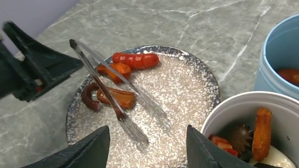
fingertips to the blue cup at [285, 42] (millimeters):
212
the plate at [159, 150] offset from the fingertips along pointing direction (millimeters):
87
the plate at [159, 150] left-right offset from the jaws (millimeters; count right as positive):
12
